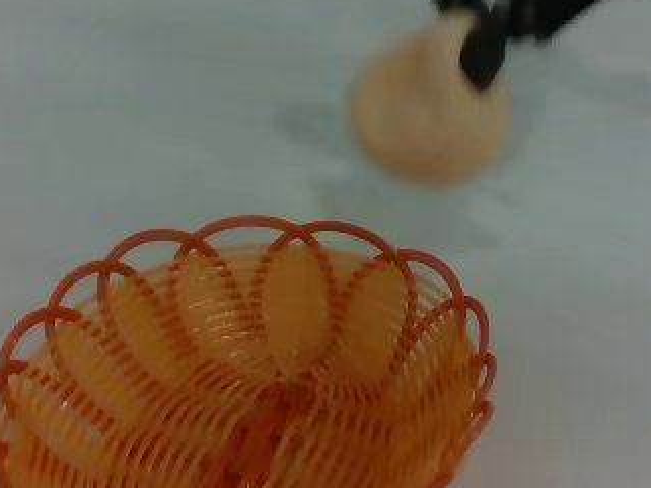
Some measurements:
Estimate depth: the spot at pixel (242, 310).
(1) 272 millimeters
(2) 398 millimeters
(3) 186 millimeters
2
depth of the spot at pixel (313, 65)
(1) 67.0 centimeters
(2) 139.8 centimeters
1
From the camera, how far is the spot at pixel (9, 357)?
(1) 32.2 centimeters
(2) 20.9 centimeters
1
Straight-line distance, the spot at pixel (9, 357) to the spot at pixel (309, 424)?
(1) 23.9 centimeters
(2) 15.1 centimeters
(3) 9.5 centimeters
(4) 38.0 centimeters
3
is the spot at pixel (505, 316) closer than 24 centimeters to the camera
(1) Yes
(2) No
2
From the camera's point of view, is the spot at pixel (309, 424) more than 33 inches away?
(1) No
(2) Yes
1
